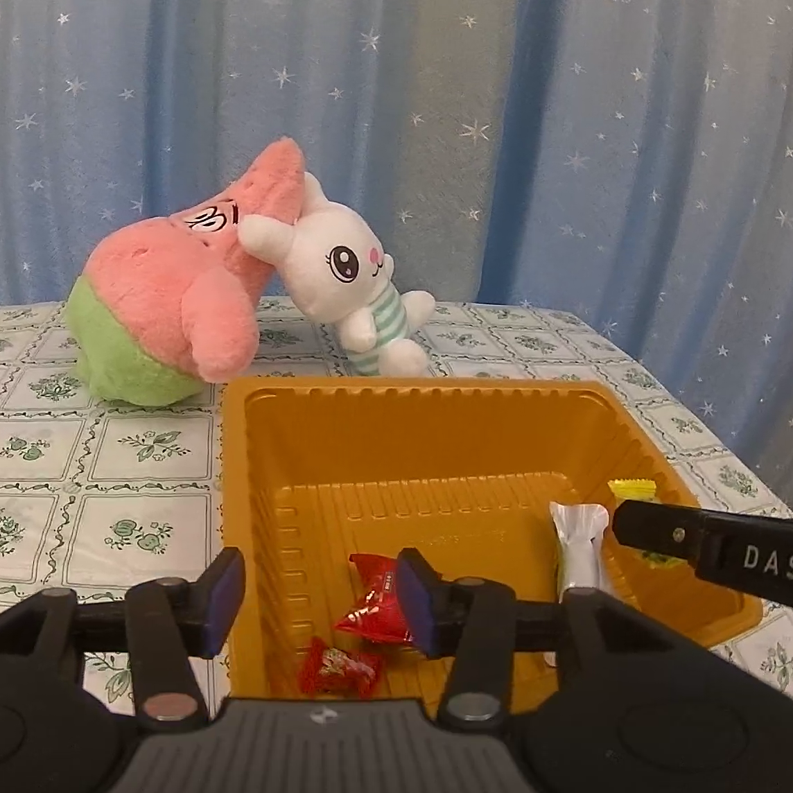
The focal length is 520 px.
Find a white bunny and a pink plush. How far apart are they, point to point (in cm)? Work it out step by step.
White bunny: pixel (330, 261), depth ~ 37.5 cm
Pink plush: pixel (177, 281), depth ~ 33.5 cm
Offset in the image plane ~ 10.9 cm
Depth offset = 37.5 - 33.5 = 4.0 cm
Straight-line distance = sqrt(offset in the image plane**2 + depth offset**2) = sqrt(10.9**2 + 4.0**2) = 11.6 cm
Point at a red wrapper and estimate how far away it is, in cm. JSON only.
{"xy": [330, 668], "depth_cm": 22.1}
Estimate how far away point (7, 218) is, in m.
0.668
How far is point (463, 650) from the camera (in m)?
0.075
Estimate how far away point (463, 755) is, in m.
0.051
